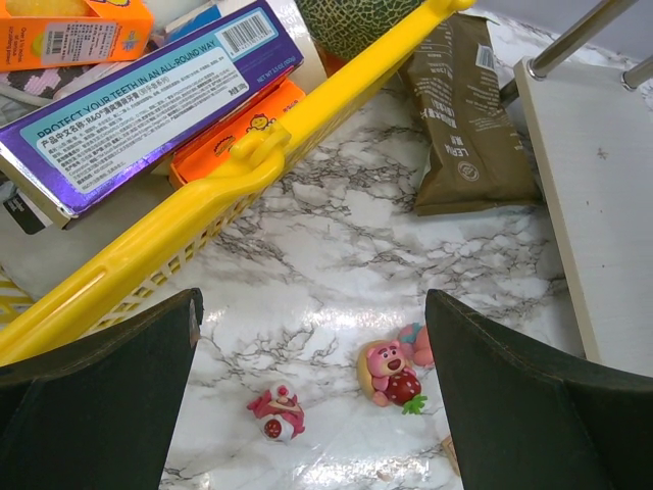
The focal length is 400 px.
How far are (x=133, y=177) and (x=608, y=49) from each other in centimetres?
78.0

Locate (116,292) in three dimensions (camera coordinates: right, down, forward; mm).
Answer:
(-74, 15, 139)

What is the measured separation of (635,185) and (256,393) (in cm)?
50.9

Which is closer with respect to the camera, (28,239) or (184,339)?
(184,339)

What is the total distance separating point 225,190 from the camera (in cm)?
14.9

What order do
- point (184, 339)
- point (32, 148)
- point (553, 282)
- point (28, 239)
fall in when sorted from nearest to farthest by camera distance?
point (184, 339) < point (32, 148) < point (28, 239) < point (553, 282)

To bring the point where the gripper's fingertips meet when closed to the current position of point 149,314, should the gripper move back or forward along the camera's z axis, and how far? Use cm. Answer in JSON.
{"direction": "back", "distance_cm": 3.3}

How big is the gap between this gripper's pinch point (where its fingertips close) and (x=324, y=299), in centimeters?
25.7

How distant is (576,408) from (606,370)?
2.4 centimetres

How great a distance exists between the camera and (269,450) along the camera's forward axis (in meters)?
0.355

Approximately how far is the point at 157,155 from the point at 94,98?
0.039 metres

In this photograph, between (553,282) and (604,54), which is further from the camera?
(604,54)

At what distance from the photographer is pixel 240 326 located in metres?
0.374

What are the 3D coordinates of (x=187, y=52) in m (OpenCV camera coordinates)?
(-0.082, -0.114, 0.228)

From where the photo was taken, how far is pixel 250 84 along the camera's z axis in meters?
0.252

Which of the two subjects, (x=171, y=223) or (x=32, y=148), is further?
(x=32, y=148)

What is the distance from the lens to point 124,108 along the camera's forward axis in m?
0.203

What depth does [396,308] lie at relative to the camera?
16.73 inches

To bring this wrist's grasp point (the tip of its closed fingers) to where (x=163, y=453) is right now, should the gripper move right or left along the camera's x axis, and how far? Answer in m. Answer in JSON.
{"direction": "left", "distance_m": 0.043}

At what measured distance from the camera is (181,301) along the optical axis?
0.131 m

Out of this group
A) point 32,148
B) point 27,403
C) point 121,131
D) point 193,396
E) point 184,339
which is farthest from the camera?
point 193,396

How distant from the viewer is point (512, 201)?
475 mm

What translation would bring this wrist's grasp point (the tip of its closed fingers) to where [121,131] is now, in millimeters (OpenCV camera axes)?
(-99, -79, 51)

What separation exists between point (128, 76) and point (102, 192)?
6.4 cm

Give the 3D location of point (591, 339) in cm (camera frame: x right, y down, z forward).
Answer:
(27.5, 9.4, 41.6)

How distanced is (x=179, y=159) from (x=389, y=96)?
1.062ft

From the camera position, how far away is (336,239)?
1.391ft
